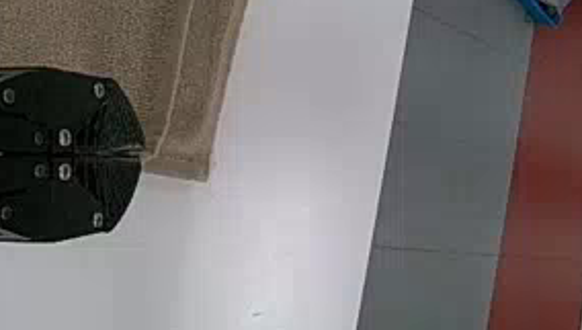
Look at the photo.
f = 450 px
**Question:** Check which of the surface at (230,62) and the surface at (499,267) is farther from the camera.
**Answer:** the surface at (499,267)

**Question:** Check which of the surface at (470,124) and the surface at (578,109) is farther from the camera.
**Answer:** the surface at (578,109)

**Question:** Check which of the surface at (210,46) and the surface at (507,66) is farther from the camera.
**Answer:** the surface at (507,66)

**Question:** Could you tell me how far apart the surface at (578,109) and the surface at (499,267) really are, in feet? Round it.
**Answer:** 3 ft

